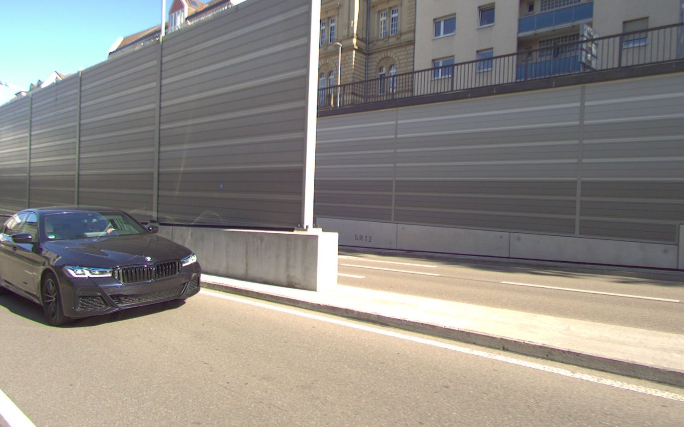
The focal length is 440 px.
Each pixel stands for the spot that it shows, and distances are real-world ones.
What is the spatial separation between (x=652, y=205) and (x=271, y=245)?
9.70 meters

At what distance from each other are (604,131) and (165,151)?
36.5 feet

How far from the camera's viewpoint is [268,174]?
7589 millimetres

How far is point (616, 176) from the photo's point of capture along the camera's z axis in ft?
38.2

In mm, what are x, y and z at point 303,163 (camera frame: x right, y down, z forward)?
(-612, -778, 7037)

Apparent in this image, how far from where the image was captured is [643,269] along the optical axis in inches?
437

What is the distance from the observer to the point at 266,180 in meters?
7.66

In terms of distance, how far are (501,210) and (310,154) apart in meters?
8.46

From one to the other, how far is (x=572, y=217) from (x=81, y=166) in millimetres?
14238

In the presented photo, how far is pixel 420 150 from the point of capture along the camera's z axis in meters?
15.3

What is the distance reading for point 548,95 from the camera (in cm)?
1266

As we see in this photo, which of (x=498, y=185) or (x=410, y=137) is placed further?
(x=410, y=137)

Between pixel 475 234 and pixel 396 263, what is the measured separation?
2818 millimetres

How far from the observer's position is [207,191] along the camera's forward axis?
877cm

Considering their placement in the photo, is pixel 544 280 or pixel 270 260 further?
pixel 544 280

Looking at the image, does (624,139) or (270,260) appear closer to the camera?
(270,260)

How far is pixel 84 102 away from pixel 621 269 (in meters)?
15.5

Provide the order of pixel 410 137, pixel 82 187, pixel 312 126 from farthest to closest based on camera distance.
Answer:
pixel 410 137 > pixel 82 187 > pixel 312 126

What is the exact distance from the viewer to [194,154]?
29.8ft

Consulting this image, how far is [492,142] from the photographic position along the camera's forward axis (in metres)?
13.7

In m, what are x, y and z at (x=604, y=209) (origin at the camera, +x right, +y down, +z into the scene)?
(6.90, -0.11, 11.82)

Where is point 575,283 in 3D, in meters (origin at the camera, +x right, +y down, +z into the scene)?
(4.87, 1.43, 9.46)

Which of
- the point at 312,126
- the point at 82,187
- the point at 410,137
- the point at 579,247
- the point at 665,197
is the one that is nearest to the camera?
the point at 312,126
